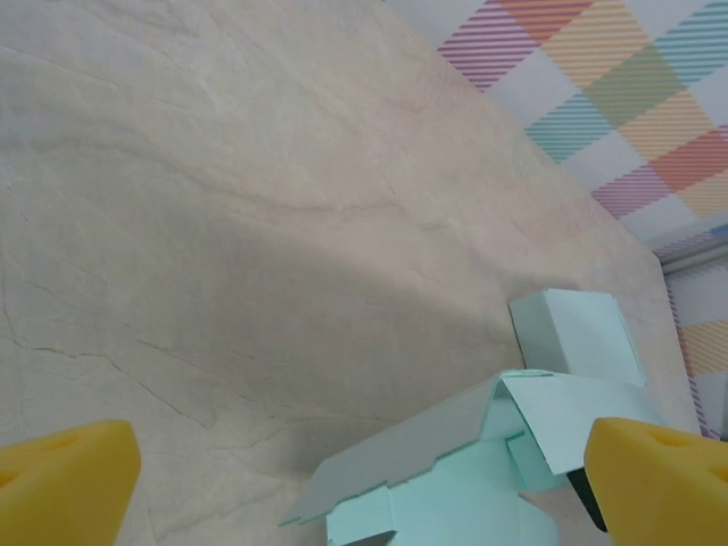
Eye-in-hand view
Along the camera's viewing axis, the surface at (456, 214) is 43.7 cm out.
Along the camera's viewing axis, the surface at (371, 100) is 41.7 cm out.
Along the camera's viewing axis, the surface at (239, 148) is 30.3 cm out.
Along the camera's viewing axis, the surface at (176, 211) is 25.9 cm out.
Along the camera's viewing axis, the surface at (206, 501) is 21.5 cm out.
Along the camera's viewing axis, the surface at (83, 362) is 20.4 cm out.
